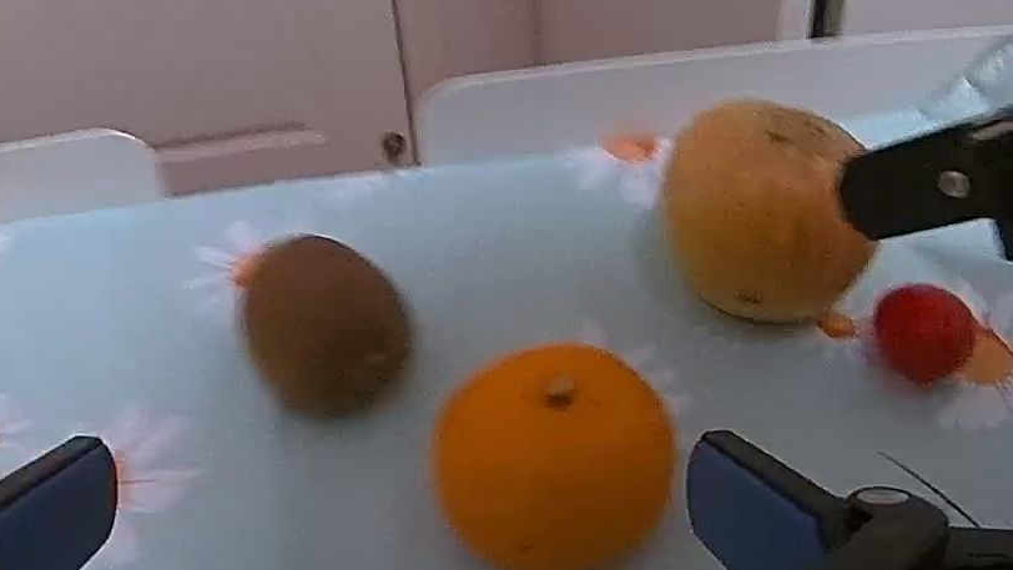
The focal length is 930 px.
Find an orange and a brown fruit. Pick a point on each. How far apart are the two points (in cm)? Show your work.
Orange: pixel (555, 449), depth ≈ 20.5 cm
Brown fruit: pixel (764, 241), depth ≈ 25.0 cm
Difference in the image plane ≈ 8.2 cm
Depth difference = 25.0 - 20.5 = 4.5 cm
Straight-line distance = √(difference in the image plane² + depth difference²) = √(8.2² + 4.5²) = 9.4 cm
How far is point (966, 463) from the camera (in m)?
0.230
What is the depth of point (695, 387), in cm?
26.9
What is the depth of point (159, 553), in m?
0.245
